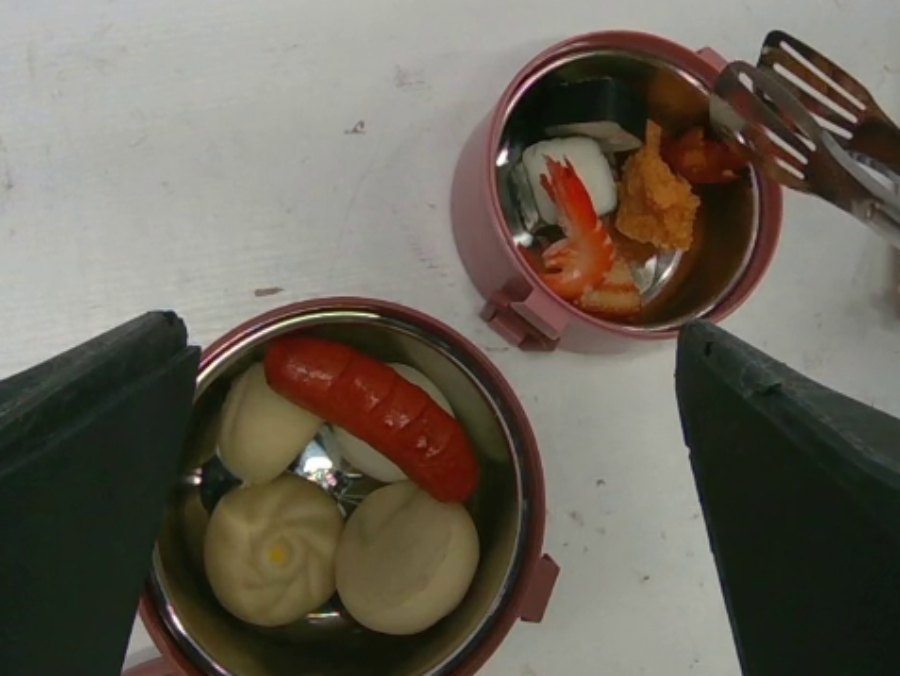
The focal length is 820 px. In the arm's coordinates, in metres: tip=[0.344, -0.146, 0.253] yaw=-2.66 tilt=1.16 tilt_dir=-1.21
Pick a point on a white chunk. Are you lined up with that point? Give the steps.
White chunk: at (359, 454)
Going straight down, the gripper lands at: (338, 393)
Offset right in the picture: about 0.013 m
Offset up in the picture: about -0.022 m
Picture right, in the arm's axes = (cos(yaw), sin(yaw)) = (cos(-2.66), sin(-2.66)) = (-0.886, -0.463)
Picture up, in the arm's axes = (-sin(yaw), cos(yaw)) = (0.463, -0.886)
Move = offset right * picture right + offset up * picture up = 0.013 * (-0.886, -0.463) + (-0.022) * (0.463, -0.886) = (-0.022, 0.013) m
Goal = tip + move = (0.344, -0.146) + (-0.022, 0.013) = (0.322, -0.133) m
Length of the move = sqrt((-0.022)^2 + 0.013^2) = 0.026 m
Lined up (within 0.02 m)? 0.026 >= 0.02, so no
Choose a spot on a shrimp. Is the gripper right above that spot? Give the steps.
Shrimp: at (582, 257)
Going straight down, the gripper lands at: (338, 393)
Offset right in the picture: about 0.118 m
Offset up in the picture: about 0.069 m
Picture right, in the arm's axes = (cos(yaw), sin(yaw)) = (cos(-2.66), sin(-2.66)) = (-0.886, -0.463)
Picture up, in the arm's axes = (-sin(yaw), cos(yaw)) = (0.463, -0.886)
Move = offset right * picture right + offset up * picture up = 0.118 * (-0.886, -0.463) + 0.069 * (0.463, -0.886) = (-0.073, -0.116) m
Goal = tip + move = (0.344, -0.146) + (-0.073, -0.116) = (0.271, -0.262) m
Length of the move = sqrt((-0.073)^2 + (-0.116)^2) = 0.137 m
Lined up (within 0.02 m)? 0.137 >= 0.02, so no
